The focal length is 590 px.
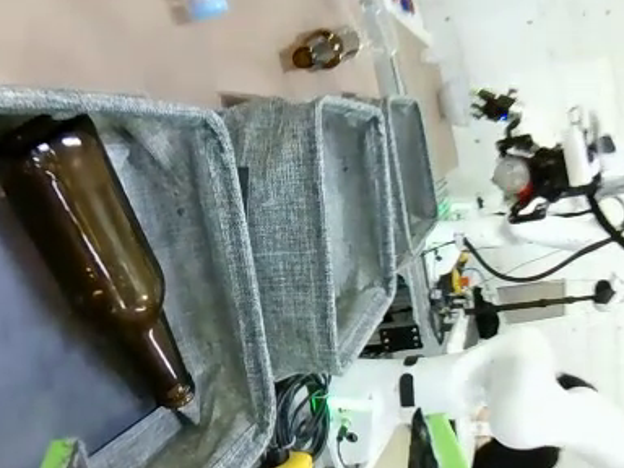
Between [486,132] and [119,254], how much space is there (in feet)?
9.857

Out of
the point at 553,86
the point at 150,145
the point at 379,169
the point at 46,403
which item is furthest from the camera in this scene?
the point at 553,86

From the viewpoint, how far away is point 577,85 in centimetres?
299.7

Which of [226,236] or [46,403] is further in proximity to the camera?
[226,236]

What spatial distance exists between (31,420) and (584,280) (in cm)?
240.8

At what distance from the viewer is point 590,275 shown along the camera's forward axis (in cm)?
228.5

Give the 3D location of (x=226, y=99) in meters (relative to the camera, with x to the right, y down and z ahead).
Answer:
(-0.077, -0.125, 0.531)

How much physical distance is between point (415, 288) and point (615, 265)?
3.052 ft

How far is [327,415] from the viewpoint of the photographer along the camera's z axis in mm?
935

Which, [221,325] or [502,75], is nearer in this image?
[221,325]

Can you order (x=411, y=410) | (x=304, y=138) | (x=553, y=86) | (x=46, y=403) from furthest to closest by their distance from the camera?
(x=553, y=86) → (x=411, y=410) → (x=304, y=138) → (x=46, y=403)

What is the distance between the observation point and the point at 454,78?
324.7 cm

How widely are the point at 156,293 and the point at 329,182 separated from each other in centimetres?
39.3

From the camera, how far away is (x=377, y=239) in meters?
0.703

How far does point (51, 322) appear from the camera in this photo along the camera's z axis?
29.6 cm

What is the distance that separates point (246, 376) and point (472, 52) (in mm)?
3160

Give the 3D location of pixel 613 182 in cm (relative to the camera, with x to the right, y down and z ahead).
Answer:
(42.8, -7.9, 76.0)

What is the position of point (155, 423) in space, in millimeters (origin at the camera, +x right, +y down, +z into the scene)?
(-102, 125, 365)

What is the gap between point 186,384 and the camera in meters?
0.363

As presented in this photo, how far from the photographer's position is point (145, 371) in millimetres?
341

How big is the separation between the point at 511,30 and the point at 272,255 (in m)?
3.106

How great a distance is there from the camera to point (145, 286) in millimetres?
314

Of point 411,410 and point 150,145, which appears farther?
point 411,410
